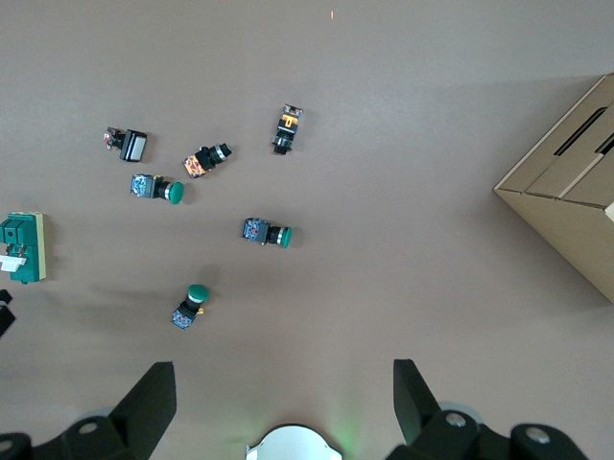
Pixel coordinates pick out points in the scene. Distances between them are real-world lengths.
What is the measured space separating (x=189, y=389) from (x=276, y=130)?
517 millimetres

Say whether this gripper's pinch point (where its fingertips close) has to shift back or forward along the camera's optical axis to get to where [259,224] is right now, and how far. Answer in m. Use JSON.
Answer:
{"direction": "forward", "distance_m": 0.456}

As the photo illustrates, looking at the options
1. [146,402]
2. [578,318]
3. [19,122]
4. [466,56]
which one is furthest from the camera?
[578,318]

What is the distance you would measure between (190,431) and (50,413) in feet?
0.931

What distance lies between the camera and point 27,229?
0.623m

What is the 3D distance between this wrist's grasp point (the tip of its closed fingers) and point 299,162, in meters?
0.493

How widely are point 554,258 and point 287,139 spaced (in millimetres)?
507

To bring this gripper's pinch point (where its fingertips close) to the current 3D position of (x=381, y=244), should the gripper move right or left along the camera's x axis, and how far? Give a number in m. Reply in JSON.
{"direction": "right", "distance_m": 0.136}

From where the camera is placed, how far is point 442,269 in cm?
65.5

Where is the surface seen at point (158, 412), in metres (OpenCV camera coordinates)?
(-0.054, 0.065, 0.132)

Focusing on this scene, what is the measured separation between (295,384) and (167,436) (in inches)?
11.23

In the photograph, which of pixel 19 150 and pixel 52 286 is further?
pixel 52 286

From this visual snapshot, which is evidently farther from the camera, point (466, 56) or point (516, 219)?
point (516, 219)

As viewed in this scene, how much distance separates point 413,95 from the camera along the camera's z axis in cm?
59.9

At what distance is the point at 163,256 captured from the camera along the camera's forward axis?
664 millimetres

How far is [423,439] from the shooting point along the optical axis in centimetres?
9.6

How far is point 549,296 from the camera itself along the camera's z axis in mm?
659

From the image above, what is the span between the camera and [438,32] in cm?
57.9

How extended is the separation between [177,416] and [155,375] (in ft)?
2.303

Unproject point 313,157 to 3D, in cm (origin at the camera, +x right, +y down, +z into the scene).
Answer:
(0.7, -12.4, 62.3)

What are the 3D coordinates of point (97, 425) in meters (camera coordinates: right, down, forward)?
(-0.060, 0.055, 0.105)

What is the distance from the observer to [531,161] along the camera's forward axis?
58.1 cm

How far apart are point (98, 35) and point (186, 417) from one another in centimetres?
70.4

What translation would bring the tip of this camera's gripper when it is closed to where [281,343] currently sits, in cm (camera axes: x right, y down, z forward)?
(-4.1, 14.9, 52.7)

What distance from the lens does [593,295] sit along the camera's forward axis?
25.85 inches

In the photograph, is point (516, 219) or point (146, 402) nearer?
point (146, 402)

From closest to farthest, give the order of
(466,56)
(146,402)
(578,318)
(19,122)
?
(146,402)
(466,56)
(19,122)
(578,318)
